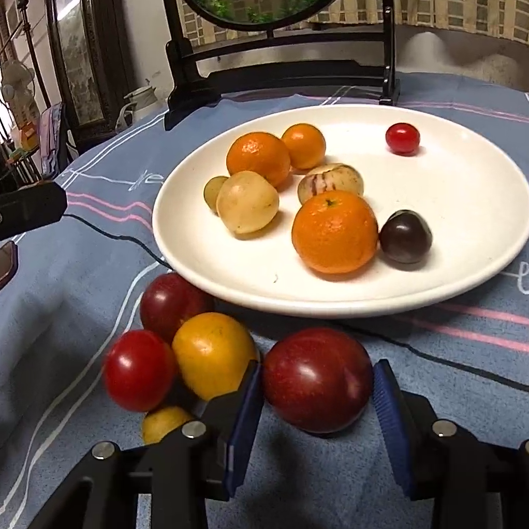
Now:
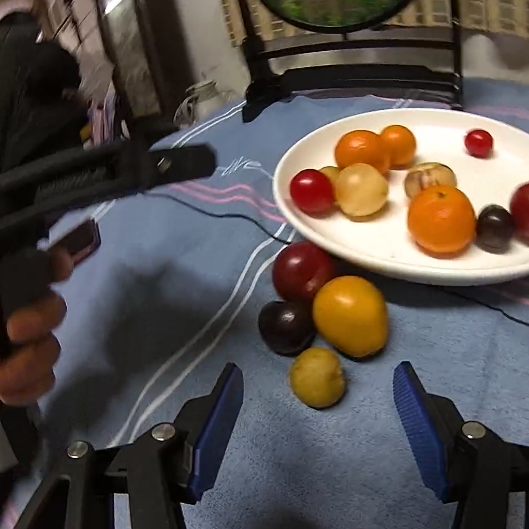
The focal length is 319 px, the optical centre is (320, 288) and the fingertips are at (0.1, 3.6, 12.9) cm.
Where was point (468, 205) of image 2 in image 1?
[366, 213]
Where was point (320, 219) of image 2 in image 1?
[203, 239]
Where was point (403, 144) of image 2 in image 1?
[308, 145]
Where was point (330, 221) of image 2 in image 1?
[211, 241]
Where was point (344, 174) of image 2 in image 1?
[228, 185]
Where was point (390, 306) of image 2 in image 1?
[267, 342]
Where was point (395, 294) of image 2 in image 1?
[270, 329]
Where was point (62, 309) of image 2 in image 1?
out of view
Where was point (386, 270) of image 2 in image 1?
[254, 304]
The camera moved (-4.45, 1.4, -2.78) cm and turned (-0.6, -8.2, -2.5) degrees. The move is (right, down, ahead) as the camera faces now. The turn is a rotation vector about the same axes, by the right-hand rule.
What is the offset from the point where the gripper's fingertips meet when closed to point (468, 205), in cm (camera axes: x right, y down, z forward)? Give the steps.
Same point in image 1: (366, 213)
Lens distortion: too large to triangulate
Estimated depth ≈ 17.1 cm
Right of the camera ≈ 8.8 cm
Down from the camera ≈ -4.9 cm
From the fingertips = (right, down, depth) − fingertips = (8.8, -4.9, 17.1) − (0.1, 3.6, 12.9) = (8.7, -8.5, 4.2) cm
Between the fingers? no
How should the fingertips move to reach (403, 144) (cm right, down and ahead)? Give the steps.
Same point in image 1: (308, 145)
Lens distortion: too large to triangulate
Estimated depth ≈ 24.9 cm
Right of the camera ≈ 7.2 cm
Down from the camera ≈ -12.4 cm
From the fingertips = (right, down, depth) − fingertips = (7.2, -12.4, 24.9) − (0.1, 3.6, 12.9) = (7.1, -16.0, 12.0) cm
Between the fingers? no
